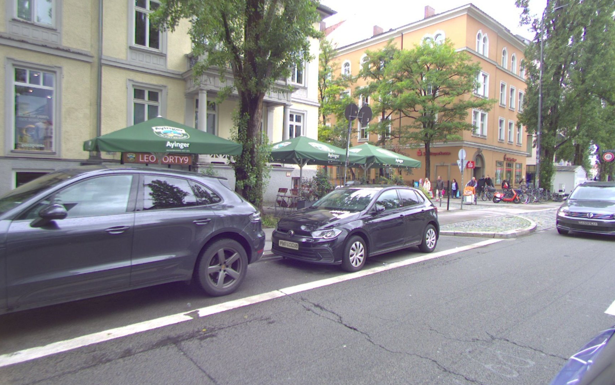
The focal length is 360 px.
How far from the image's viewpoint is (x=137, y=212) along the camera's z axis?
391 cm

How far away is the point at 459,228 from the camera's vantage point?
10.8 metres

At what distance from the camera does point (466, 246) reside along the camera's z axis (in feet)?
28.0

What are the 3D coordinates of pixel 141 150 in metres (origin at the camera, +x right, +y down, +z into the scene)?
(-3.85, -0.94, 8.13)

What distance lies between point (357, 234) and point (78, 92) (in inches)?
484

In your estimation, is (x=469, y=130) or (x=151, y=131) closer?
(x=151, y=131)

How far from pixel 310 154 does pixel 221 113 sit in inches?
286

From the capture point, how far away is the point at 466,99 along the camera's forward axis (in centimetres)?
3305

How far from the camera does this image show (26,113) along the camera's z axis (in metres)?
12.3

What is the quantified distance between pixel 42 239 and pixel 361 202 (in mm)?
5734

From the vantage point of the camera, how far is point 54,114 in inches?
496

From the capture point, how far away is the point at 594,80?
26.1m

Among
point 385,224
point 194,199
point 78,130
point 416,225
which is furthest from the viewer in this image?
point 78,130

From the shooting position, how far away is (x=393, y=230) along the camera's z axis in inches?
266

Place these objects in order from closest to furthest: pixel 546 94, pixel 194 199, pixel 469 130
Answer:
1. pixel 194 199
2. pixel 546 94
3. pixel 469 130

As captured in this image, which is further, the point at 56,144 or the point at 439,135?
the point at 439,135

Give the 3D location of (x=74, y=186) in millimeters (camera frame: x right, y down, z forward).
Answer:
(-2453, -64, 3669)

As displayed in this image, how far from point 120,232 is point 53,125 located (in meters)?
11.8

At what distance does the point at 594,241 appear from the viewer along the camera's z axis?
9459mm

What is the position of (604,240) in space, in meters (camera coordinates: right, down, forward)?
(7.93, 1.22, 9.82)

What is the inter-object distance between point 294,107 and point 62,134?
11170mm

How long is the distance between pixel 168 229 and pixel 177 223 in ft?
0.41

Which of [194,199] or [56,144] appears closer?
[194,199]
